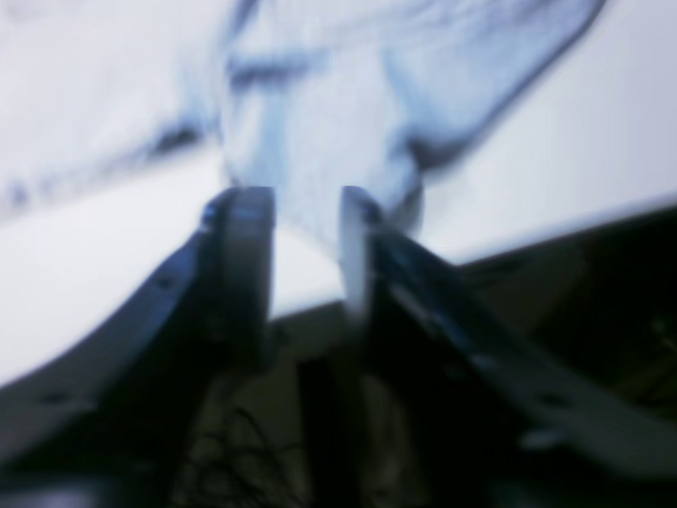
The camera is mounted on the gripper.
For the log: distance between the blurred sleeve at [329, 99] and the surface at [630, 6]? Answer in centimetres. Approximately 18.5 centimetres.
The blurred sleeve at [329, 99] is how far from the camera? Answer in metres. Approximately 0.278 metres.
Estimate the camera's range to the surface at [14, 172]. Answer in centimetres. Approximately 32.1 centimetres.
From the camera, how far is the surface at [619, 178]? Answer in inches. Approximately 8.0 inches.
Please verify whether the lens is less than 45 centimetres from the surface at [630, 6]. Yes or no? Yes.
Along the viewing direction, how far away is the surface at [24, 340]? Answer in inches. Approximately 9.4 inches.
